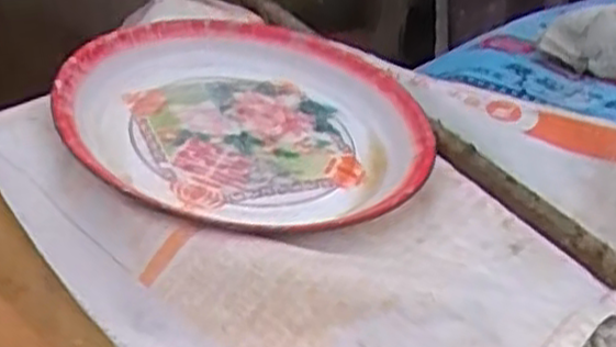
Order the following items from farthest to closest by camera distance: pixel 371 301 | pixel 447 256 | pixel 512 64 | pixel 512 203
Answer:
pixel 512 64 → pixel 512 203 → pixel 447 256 → pixel 371 301

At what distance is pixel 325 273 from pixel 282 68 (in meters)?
0.377

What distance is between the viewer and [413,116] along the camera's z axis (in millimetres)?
893

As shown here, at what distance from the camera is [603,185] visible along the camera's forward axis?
82.7 cm

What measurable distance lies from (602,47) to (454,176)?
31.3 cm

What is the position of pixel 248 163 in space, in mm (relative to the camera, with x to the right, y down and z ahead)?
(-58, -10, 821)

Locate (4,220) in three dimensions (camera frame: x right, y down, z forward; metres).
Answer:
(-0.239, 0.037, 0.653)

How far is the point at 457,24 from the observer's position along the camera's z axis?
5.319 ft

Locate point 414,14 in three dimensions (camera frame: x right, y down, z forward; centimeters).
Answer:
(20.8, -31.1, 164.6)

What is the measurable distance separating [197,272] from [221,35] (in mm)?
389

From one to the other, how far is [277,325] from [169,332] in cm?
8.5

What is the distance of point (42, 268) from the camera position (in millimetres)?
619

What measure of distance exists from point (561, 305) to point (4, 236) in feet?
1.423

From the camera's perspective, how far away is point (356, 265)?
684mm

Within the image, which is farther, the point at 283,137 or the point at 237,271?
the point at 283,137

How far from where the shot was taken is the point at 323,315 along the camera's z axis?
25.94 inches

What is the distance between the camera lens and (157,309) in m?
0.671

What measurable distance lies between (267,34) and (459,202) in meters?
0.359

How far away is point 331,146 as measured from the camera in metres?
0.871

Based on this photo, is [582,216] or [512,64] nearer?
[582,216]

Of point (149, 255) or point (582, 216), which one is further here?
point (582, 216)

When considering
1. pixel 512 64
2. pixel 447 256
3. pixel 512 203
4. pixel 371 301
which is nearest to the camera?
pixel 371 301

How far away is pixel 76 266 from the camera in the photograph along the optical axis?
68.1cm
